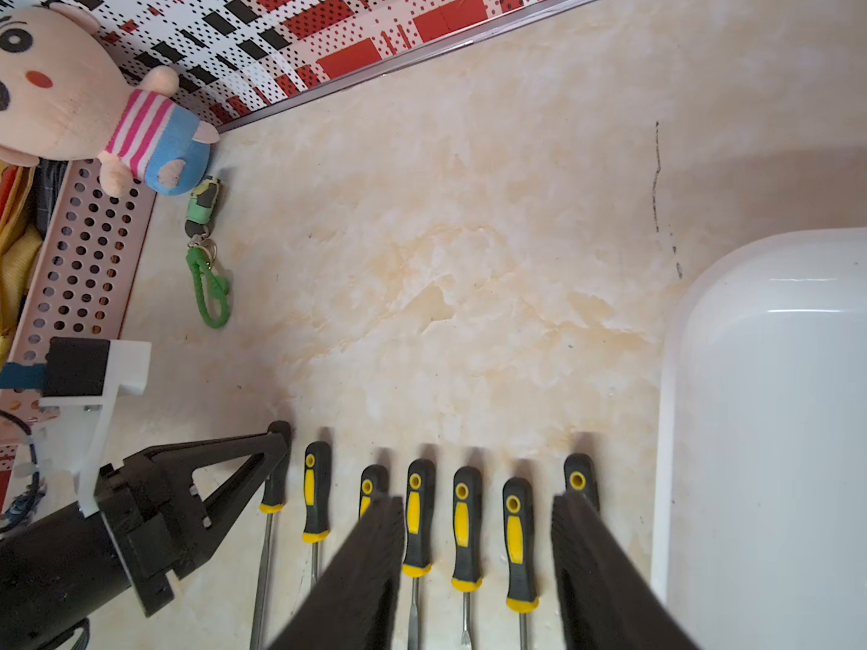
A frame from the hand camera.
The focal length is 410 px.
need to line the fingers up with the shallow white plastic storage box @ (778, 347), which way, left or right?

Right

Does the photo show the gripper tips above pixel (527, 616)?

Yes

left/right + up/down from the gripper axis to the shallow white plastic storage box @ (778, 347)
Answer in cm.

Right: 14.9 cm / down: 2.1 cm

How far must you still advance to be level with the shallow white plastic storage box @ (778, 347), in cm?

10.5 cm

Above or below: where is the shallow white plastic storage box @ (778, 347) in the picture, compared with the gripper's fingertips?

Above

